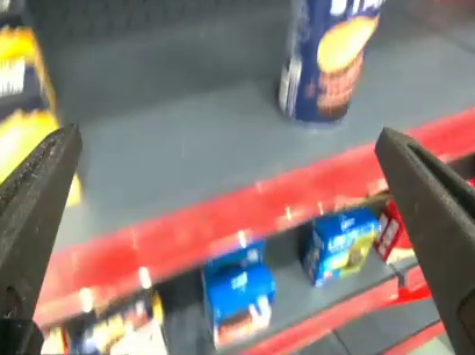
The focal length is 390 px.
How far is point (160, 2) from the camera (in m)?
0.472
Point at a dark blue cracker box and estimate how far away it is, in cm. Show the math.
Position in the image: (344, 231)
Endpoints: (303, 257), (377, 230)
Apparent span = √((377 − 303)² + (257 − 230)²) = 79 px
Real span ≈ 12.4 cm
Depth = focal length × real span / apparent span = 390 × 12.4 / 79 = 61.2 cm
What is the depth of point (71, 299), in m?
0.284
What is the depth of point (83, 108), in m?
0.372
